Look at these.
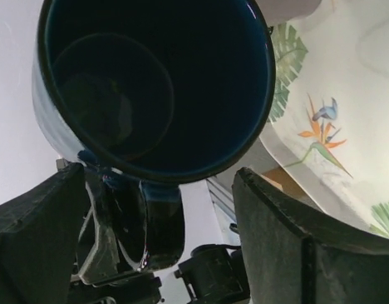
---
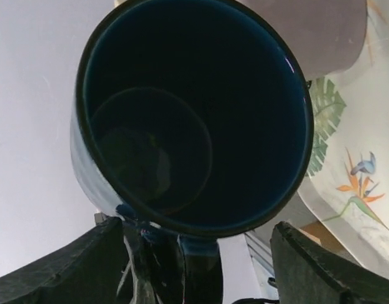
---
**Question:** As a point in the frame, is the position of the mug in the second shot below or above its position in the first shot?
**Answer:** below

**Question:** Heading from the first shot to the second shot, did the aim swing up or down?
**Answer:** up

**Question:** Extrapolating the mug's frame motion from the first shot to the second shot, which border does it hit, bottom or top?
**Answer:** bottom

